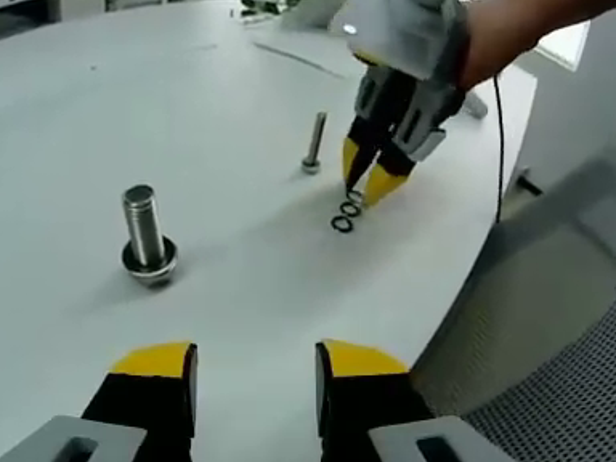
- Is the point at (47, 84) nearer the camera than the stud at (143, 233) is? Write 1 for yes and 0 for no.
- 0
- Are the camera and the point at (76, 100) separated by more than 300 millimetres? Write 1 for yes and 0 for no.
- 1
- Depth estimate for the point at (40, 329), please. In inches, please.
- roughly 6.2 inches
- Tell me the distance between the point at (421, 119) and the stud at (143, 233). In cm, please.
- roughly 20.2 centimetres
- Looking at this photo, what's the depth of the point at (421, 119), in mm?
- roughly 230 millimetres
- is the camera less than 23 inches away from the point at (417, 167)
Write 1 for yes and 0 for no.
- 1
